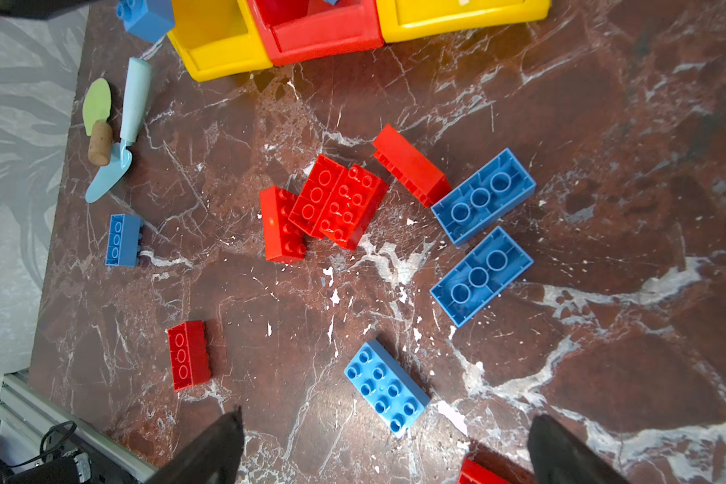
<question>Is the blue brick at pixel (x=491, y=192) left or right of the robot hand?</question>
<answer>right</answer>
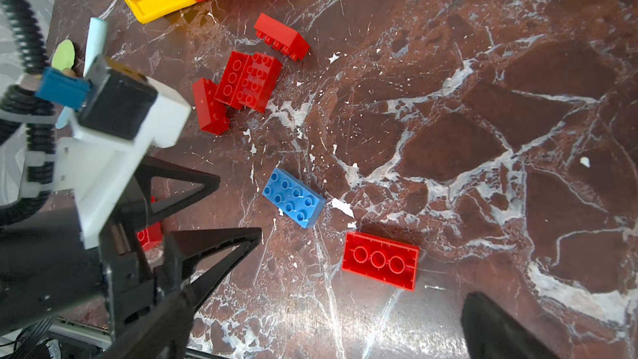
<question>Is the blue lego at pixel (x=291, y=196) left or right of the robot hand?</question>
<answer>left</answer>
